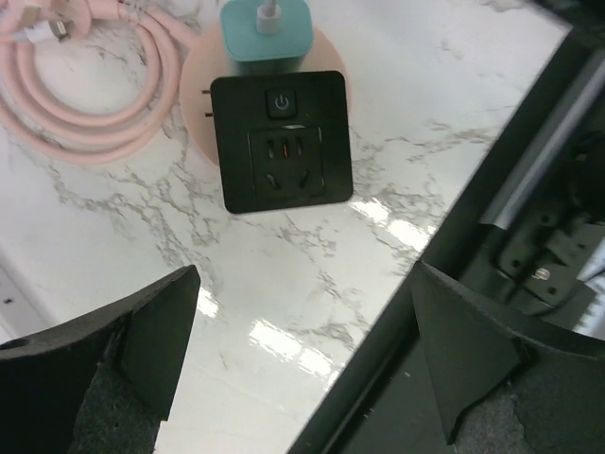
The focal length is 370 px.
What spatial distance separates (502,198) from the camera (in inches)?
11.32

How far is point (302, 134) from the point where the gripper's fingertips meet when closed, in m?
0.061

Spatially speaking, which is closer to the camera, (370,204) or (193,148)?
(193,148)

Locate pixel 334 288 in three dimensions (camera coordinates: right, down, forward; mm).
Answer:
(19, 43, 267)

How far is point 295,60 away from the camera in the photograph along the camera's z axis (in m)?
0.178

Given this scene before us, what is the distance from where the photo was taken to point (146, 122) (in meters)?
0.232

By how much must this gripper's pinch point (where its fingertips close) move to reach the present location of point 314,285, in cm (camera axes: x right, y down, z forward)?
(0.6, 2.2, 11.5)

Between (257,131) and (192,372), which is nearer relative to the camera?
(257,131)

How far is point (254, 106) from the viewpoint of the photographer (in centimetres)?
15.8

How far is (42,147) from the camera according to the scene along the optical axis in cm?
22.4

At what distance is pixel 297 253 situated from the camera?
0.850 ft

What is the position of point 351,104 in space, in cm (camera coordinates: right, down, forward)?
(2.9, -8.5, 25.2)

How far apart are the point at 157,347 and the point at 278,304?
15.4 cm

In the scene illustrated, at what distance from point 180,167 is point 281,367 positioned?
15.6 cm

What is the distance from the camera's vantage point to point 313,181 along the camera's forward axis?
16.6cm

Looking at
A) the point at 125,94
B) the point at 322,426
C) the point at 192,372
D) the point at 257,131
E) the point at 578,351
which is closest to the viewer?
the point at 578,351

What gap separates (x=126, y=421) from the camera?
9.2cm

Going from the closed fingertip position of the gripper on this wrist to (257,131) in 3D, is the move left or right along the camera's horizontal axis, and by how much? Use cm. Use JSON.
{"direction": "left", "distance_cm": 2.0}

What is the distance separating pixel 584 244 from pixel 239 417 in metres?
0.291

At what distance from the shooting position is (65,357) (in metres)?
0.069

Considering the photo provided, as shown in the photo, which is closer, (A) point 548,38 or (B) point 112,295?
(B) point 112,295

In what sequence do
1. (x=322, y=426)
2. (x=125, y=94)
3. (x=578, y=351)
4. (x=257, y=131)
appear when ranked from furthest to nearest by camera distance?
(x=322, y=426) → (x=125, y=94) → (x=257, y=131) → (x=578, y=351)

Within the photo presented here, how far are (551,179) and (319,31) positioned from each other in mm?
200

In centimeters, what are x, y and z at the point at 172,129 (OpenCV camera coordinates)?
(-8.7, -6.4, 23.6)

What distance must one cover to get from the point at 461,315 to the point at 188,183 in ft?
0.631

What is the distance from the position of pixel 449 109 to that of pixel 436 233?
9.0 cm

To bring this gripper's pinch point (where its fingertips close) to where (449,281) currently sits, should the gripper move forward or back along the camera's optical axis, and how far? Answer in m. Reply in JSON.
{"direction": "back", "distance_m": 0.025}
